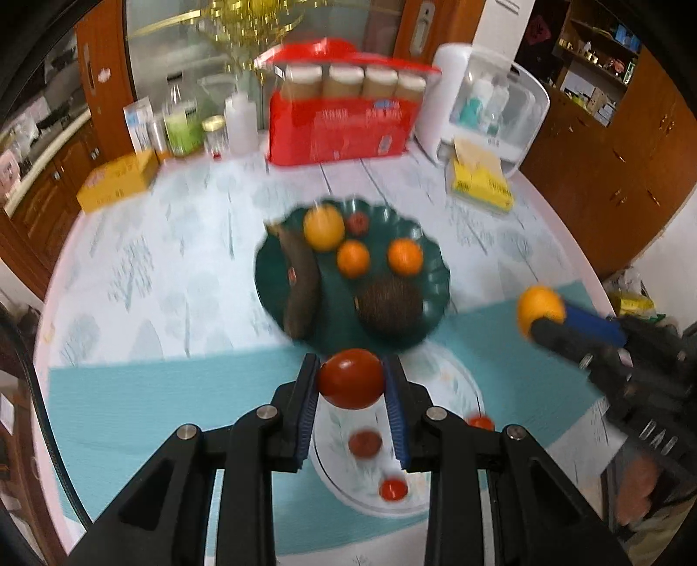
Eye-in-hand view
[INFO] direct distance the red box near 340,126–the dark green plate near 438,279: 298 millimeters
[INFO] viewer distance to the white container near 492,109: 434 millimeters
[INFO] the dark green plate near 438,279 or the red box near 340,126 in front: the dark green plate
[INFO] depth to the red tomato near 351,378: 107 millimeters
[INFO] the teal mat near 174,392 vs the white patterned plate near 458,383 farther: the white patterned plate
